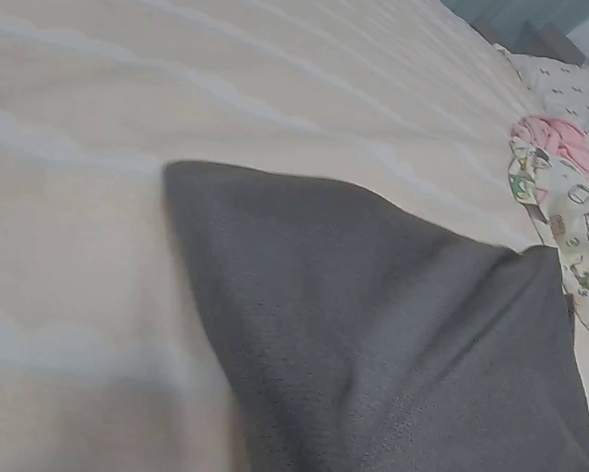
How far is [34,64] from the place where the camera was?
14.5 cm

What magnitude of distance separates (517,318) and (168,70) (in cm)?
25.7

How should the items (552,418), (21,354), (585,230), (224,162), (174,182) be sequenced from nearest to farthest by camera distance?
(21,354) < (174,182) < (224,162) < (552,418) < (585,230)

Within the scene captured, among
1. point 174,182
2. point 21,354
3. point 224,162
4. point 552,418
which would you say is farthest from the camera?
point 552,418

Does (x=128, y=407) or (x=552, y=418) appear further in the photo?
(x=552, y=418)

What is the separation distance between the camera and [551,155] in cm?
42.6

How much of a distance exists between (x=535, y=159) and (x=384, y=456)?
1.420 feet

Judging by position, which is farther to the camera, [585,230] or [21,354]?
[585,230]

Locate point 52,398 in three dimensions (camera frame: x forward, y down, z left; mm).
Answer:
(87, 44, 70)

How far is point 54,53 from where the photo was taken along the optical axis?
0.154 m

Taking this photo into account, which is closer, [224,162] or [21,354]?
[21,354]

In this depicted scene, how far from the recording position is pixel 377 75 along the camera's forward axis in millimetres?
343

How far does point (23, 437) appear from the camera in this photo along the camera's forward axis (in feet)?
0.254

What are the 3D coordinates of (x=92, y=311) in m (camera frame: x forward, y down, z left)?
(0.107, 0.022, 0.064)

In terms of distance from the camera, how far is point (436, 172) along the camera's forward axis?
0.952 feet

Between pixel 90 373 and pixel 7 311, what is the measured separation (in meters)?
0.033

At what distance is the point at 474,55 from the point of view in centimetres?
78.9

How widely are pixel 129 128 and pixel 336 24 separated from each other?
0.981 ft

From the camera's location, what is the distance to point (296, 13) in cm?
32.5

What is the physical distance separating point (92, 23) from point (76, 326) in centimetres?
17.1

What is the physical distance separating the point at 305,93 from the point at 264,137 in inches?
2.76

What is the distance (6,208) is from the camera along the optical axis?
0.108m

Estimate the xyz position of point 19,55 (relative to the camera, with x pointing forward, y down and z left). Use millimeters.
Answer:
(143, -89, 127)
